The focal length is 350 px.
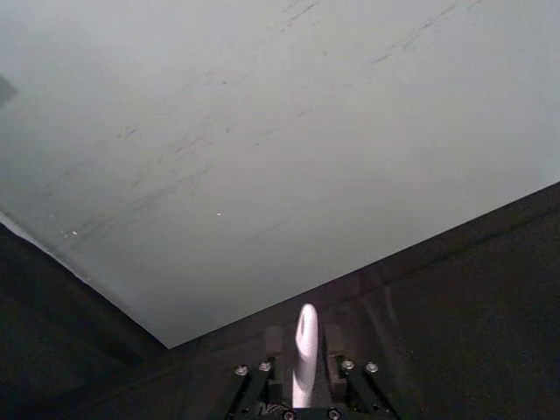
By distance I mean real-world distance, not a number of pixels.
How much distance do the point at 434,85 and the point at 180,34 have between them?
1.436 feet

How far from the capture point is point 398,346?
321mm

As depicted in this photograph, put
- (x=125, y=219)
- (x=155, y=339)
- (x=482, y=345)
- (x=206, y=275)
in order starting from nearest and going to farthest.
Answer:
(x=482, y=345), (x=125, y=219), (x=206, y=275), (x=155, y=339)

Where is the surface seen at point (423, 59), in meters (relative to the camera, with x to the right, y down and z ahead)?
(0.241, -0.252, 0.569)

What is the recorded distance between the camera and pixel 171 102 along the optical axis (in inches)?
24.65

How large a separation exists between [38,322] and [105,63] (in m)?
0.611

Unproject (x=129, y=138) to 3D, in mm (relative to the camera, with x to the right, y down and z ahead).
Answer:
(-291, -140, 665)

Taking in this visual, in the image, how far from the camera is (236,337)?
456mm

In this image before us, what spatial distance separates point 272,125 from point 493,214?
399mm

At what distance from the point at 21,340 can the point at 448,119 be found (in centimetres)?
100.7

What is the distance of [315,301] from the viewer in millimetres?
424

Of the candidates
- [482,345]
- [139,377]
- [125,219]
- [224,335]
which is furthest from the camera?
[125,219]

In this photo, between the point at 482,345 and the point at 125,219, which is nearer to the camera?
the point at 482,345

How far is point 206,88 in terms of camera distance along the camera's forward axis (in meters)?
0.610

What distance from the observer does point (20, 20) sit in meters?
0.564

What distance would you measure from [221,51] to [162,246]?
1.483 ft

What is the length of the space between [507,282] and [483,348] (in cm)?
6.8

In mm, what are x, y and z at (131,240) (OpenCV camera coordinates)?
(-342, 69, 795)

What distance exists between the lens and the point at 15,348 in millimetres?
757

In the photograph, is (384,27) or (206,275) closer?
(384,27)

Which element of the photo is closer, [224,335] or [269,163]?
[224,335]

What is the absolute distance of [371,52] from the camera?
0.567 m

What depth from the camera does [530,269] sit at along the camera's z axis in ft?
0.992
